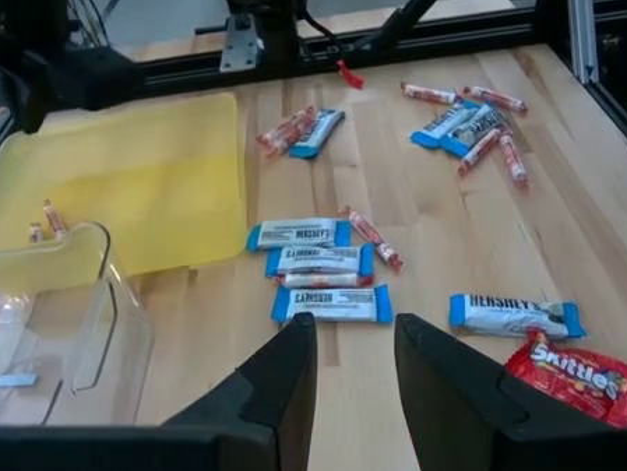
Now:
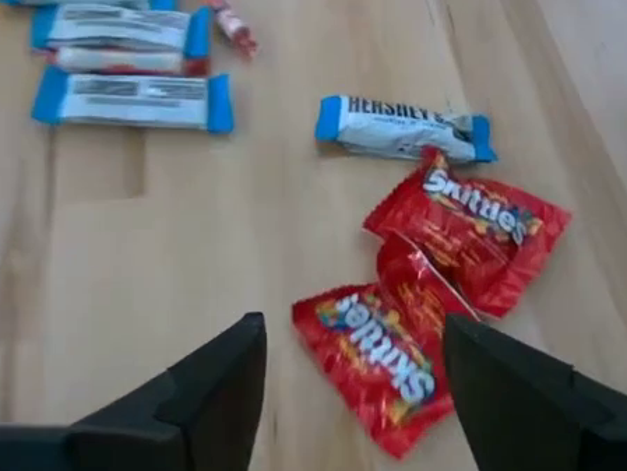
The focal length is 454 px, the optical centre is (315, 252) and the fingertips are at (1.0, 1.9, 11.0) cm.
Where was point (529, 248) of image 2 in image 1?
[622, 401]
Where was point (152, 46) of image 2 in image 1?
[339, 270]
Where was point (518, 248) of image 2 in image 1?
[613, 401]
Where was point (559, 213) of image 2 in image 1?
out of view
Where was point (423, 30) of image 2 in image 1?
[519, 246]
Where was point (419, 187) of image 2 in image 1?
[527, 357]
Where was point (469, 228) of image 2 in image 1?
[570, 386]
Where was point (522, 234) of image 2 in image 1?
[615, 390]
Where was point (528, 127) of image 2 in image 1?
[610, 309]
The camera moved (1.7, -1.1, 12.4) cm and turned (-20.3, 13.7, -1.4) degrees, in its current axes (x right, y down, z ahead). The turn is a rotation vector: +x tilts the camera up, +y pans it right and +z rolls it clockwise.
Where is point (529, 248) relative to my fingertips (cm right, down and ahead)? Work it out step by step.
In image 1: (622, 401)
Lens distortion: small
Corrected for the turn = (622, 401) rotated by (20.3, -13.7, 1.4) degrees = (472, 232)
Disparity in x = 472 - 529 = -57 px
Pixels from centre = 472 - 315 = 157 px
Depth = (focal length * move right - pixels from centre * move ahead) / disparity = (454 * 1.7 - 157 * 12.4) / (-57) = (771.8 - 1946.8) / (-57) = -1175 / (-57) = 20.6 cm
Right of the camera = (x - centre x) * depth / focal length = (529 - 315) * 20.6 / 454 = 9.7 cm
Down from the camera = (y - centre y) * depth / focal length = (248 - 252) * 20.6 / 454 = -0.2 cm
Offset = (right, down, depth) - fingertips = (9.7, -0.2, 20.6) - (1.0, 1.9, 11.0) = (8.7, -2.1, 9.6) cm
If I closed now, would that point be between the fingertips? no
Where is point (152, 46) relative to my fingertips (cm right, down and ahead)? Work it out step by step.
In image 1: (339, 270)
Lens distortion: small
Corrected for the turn = (339, 270) rotated by (20.3, -13.7, 1.4) degrees = (228, 102)
Disparity in x = 228 - 152 = 76 px
Pixels from centre = 228 - 315 = -87 px
Depth = (focal length * move right - pixels from centre * move ahead) / disparity = (454 * 1.7 - (-87) * 12.4) / 76 = (771.8 - (-1078.8)) / 76 = 1850.6 / 76 = 24.3 cm
Right of the camera = (x - centre x) * depth / focal length = (152 - 315) * 24.3 / 454 = -8.7 cm
Down from the camera = (y - centre y) * depth / focal length = (46 - 252) * 24.3 / 454 = -11.0 cm
Offset = (right, down, depth) - fingertips = (-8.7, -11.0, 24.3) - (1.0, 1.9, 11.0) = (-9.7, -12.9, 13.3) cm
If I closed now, would that point be between the fingertips? no
